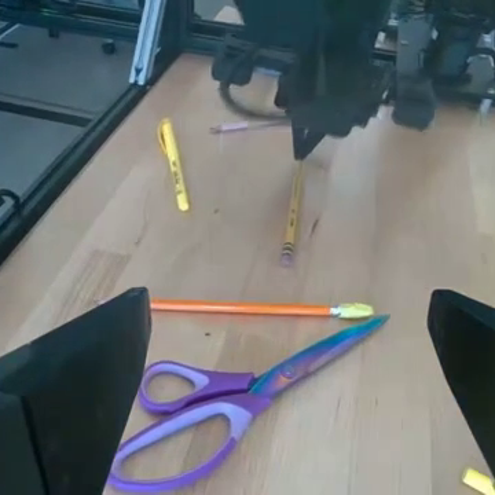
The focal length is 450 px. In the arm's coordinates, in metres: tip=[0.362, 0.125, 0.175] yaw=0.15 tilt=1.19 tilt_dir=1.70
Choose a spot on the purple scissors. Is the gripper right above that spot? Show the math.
Purple scissors: at (234, 396)
Going straight down, the gripper lands: below the image
Offset right in the image ≈ -0.010 m
Offset up in the image ≈ 0.071 m
Image right, in the arm's axes = (cos(yaw), sin(yaw)) = (cos(0.15), sin(0.15)) = (0.989, 0.149)
Image up, in the arm's axes = (-sin(yaw), cos(yaw)) = (-0.149, 0.989)
Move = offset right * image right + offset up * image up = -0.010 * (0.989, 0.149) + 0.071 * (-0.149, 0.989) = (-0.020, 0.069) m
Goal = tip + move = (0.362, 0.125) + (-0.020, 0.069) = (0.342, 0.194) m
Distance to move = sqrt((-0.020)^2 + 0.069^2) = 0.072 m
Lined up (within 0.02 m)? 0.072 >= 0.02, so no
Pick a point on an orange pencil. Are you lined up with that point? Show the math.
Orange pencil: at (349, 311)
Going straight down, the gripper lands: below the image
Offset right in the image ≈ 0.073 m
Offset up in the image ≈ 0.141 m
Image right, in the arm's axes = (cos(yaw), sin(yaw)) = (cos(0.15), sin(0.15)) = (0.989, 0.149)
Image up, in the arm's axes = (-sin(yaw), cos(yaw)) = (-0.149, 0.989)
Move = offset right * image right + offset up * image up = 0.073 * (0.989, 0.149) + 0.141 * (-0.149, 0.989) = (0.051, 0.150) m
Goal = tip + move = (0.362, 0.125) + (0.051, 0.150) = (0.413, 0.275) m
Distance to move = sqrt(0.051^2 + 0.150^2) = 0.158 m
Lined up (within 0.02 m)? 0.158 >= 0.02, so no
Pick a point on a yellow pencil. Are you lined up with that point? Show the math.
Yellow pencil: at (167, 129)
Going straight down, the gripper lands: below the image
Offset right in the image ≈ -0.086 m
Offset up in the image ≈ 0.359 m
Image right, in the arm's axes = (cos(yaw), sin(yaw)) = (cos(0.15), sin(0.15)) = (0.989, 0.149)
Image up, in the arm's axes = (-sin(yaw), cos(yaw)) = (-0.149, 0.989)
Move = offset right * image right + offset up * image up = -0.086 * (0.989, 0.149) + 0.359 * (-0.149, 0.989) = (-0.139, 0.342) m
Goal = tip + move = (0.362, 0.125) + (-0.139, 0.342) = (0.223, 0.467) m
Distance to move = sqrt((-0.139)^2 + 0.342^2) = 0.369 m
Lined up (within 0.02 m)? 0.369 >= 0.02, so no
